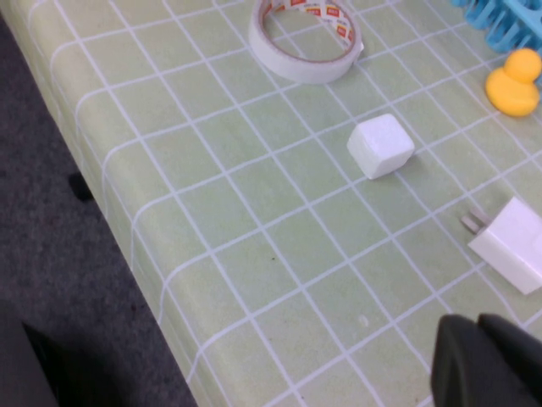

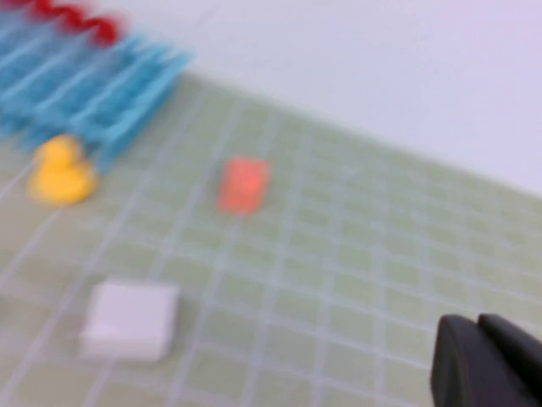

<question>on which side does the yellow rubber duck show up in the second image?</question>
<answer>left</answer>
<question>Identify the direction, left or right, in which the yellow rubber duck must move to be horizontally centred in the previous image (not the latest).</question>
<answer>left</answer>
